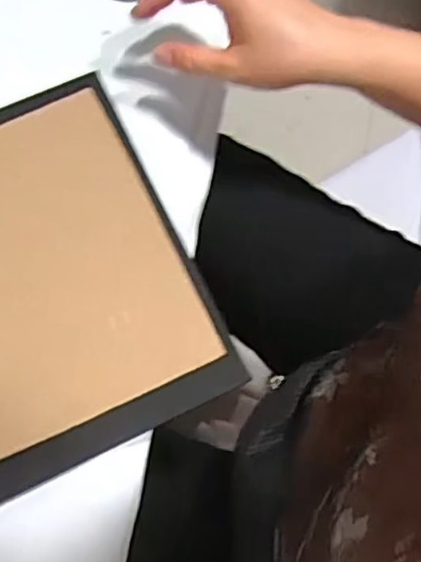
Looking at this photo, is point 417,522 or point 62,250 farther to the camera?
point 62,250

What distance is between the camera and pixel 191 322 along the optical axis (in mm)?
423

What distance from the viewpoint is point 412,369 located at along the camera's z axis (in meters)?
0.31

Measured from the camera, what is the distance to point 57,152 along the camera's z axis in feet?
1.50

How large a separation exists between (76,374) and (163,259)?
9.5cm

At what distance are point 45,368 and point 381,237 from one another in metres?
0.31

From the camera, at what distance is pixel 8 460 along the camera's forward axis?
40.1 cm

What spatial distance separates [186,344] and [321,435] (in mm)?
108

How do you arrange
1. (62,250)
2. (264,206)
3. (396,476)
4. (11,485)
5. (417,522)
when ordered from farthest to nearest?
(264,206), (62,250), (11,485), (396,476), (417,522)

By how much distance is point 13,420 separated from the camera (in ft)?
1.34

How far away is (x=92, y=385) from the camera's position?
0.41m

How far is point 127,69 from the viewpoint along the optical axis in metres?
0.50

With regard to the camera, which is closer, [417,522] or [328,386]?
[417,522]

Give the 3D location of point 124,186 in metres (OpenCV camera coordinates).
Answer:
(-0.062, -0.068, 0.454)

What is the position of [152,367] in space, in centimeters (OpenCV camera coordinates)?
(-3.8, 5.6, 41.6)

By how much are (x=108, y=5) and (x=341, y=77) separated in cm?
22.7

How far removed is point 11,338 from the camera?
1.411ft

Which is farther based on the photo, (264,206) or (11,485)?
(264,206)

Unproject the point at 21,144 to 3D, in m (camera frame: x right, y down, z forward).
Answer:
(-0.138, -0.099, 0.457)

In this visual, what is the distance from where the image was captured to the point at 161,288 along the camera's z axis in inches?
16.94

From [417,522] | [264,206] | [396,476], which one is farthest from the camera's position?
[264,206]

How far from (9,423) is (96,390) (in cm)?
5.8

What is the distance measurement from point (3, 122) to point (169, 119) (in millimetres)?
125
